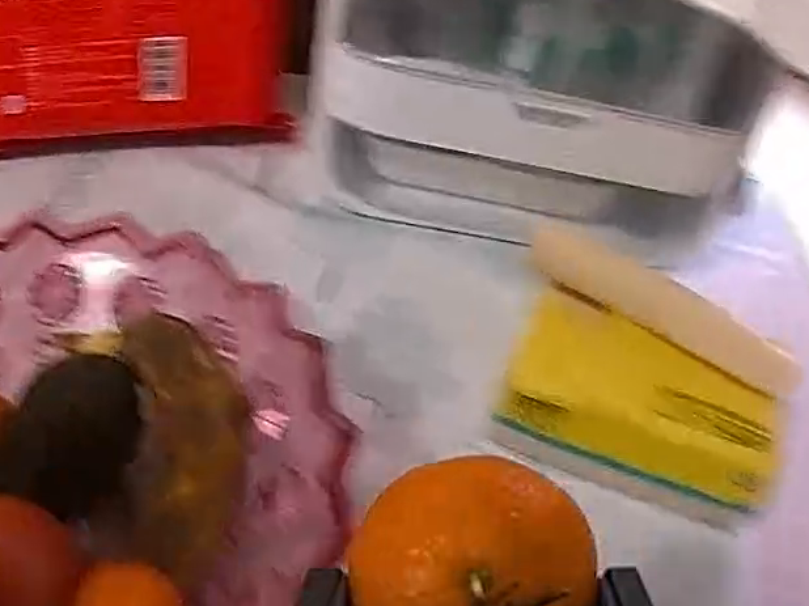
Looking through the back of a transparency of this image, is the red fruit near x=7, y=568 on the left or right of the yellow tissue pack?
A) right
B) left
A
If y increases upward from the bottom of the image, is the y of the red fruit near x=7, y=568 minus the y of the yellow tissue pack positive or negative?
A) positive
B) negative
B
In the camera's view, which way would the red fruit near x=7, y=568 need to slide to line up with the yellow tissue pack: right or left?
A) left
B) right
B
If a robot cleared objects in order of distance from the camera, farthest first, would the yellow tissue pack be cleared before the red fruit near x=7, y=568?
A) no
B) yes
B
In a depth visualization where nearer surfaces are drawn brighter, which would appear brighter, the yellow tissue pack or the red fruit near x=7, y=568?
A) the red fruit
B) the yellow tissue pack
A
